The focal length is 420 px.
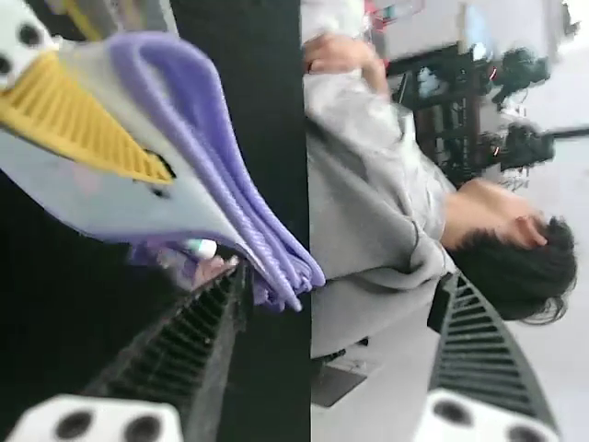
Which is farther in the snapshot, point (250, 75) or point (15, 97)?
point (250, 75)

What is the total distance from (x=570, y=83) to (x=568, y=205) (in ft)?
2.063

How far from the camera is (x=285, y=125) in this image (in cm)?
58.3

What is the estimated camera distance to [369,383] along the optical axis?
1294 millimetres

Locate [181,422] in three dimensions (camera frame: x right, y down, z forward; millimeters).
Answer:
(-20, 39, 79)

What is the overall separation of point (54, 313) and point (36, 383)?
5.1 cm

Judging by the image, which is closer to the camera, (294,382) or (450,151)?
(294,382)

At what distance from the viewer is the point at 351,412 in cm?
120.8

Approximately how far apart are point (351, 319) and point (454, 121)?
0.977m

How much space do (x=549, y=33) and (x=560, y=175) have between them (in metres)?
0.721

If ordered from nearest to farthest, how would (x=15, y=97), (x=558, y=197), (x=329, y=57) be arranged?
(x=15, y=97)
(x=329, y=57)
(x=558, y=197)

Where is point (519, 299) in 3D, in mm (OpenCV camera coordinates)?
(341, 122, 621)

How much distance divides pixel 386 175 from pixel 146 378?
0.549 metres

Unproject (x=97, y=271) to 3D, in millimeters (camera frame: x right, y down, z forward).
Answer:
(-160, 45, 349)

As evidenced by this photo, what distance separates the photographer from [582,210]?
196.4 centimetres

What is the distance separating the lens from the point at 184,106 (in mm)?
149

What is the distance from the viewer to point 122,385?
0.085 metres

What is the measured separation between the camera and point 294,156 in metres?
0.598

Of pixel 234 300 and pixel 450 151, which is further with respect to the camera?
pixel 450 151

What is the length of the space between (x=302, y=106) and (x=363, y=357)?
104.2 cm

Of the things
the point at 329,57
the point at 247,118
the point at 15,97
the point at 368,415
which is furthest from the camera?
the point at 368,415

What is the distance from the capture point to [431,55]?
1.426m

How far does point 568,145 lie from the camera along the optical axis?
6.769 feet
